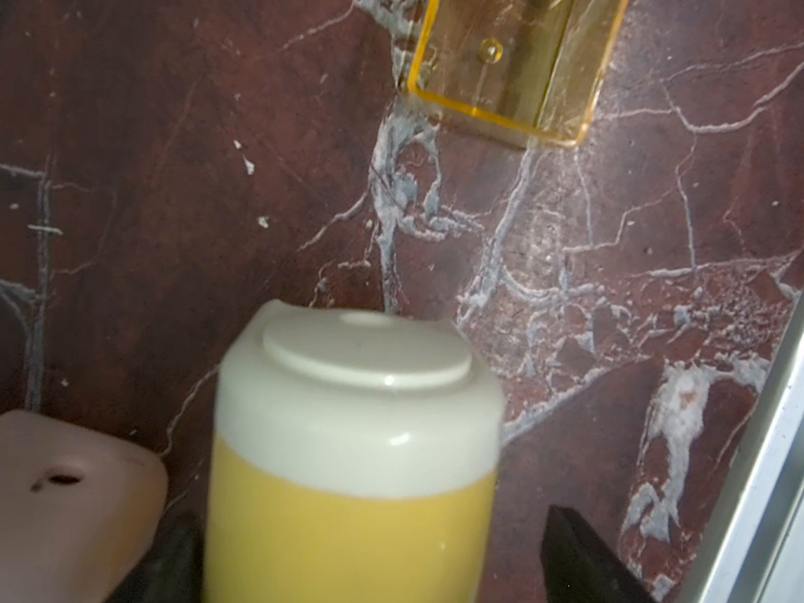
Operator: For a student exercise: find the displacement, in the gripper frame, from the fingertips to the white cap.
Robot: 2 mm to the left, 40 mm up and 11 mm back, relative to the hand.
